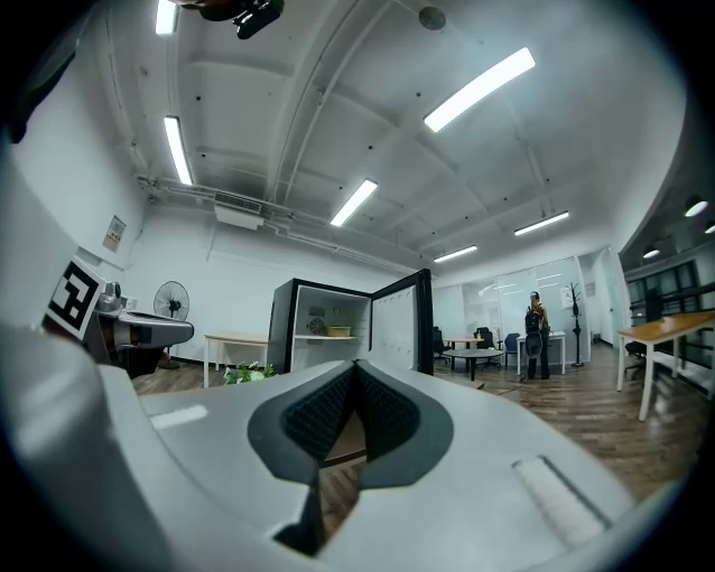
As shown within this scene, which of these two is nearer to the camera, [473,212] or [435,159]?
[435,159]

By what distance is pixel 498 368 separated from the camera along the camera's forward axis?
3.069 m

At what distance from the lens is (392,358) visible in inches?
22.88

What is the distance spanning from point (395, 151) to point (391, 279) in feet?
11.395

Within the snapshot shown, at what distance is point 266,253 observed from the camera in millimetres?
3456

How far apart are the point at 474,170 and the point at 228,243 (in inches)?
201.83

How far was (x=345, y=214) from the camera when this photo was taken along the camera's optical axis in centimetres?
260.5

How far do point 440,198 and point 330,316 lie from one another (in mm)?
3636

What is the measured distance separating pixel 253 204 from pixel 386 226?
10.467 feet

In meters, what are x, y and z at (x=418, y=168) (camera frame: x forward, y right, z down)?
(2.522, 1.079, -2.074)

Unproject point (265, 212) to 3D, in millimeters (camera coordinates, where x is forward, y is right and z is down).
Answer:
(2985, -1858, -1474)

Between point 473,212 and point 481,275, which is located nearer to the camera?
point 473,212

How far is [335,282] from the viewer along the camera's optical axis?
164.49 inches

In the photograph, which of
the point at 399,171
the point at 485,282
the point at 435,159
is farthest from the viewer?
the point at 485,282

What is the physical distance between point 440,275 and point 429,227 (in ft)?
5.886

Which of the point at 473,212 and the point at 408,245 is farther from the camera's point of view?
the point at 408,245

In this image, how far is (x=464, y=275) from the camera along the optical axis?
15.383 feet

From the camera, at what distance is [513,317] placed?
347.0 cm

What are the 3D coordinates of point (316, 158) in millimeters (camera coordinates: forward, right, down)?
(2360, -683, -2114)

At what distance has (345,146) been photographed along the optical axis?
2154 millimetres

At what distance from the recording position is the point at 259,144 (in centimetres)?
188.1

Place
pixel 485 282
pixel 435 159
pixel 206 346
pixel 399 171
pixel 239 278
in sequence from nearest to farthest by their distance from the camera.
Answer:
1. pixel 206 346
2. pixel 435 159
3. pixel 399 171
4. pixel 239 278
5. pixel 485 282

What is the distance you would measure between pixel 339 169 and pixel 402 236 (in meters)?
2.884
